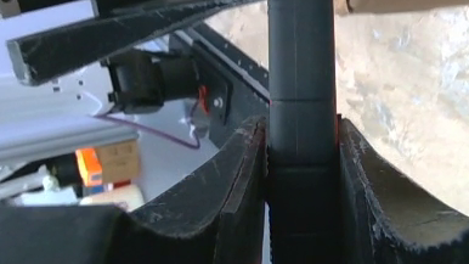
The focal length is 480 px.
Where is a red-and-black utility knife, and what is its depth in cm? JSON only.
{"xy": [303, 170], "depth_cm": 11.3}
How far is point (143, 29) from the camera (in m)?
0.226
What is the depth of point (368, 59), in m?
0.449
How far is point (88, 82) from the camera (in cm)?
59.7
